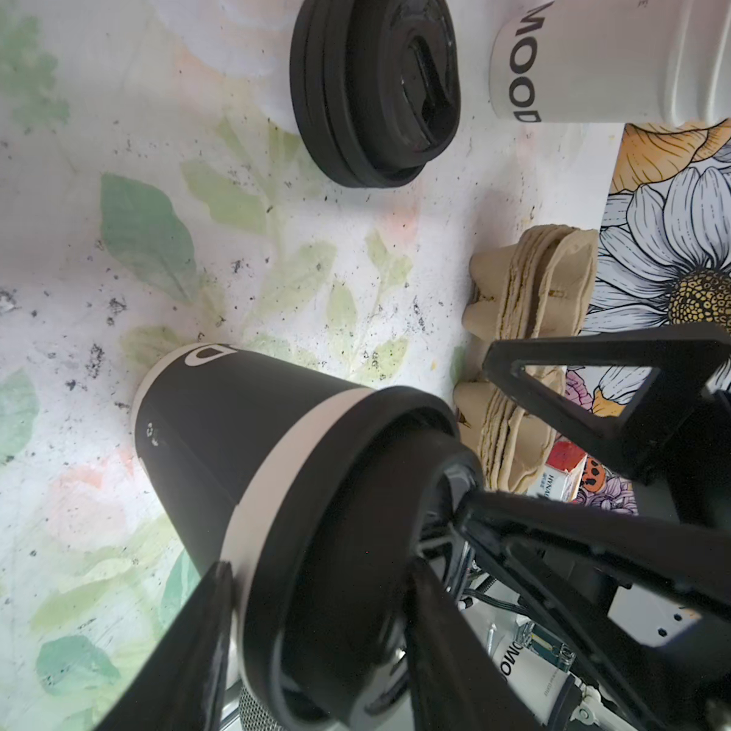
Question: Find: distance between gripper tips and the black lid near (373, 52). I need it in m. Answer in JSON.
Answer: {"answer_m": 0.181}

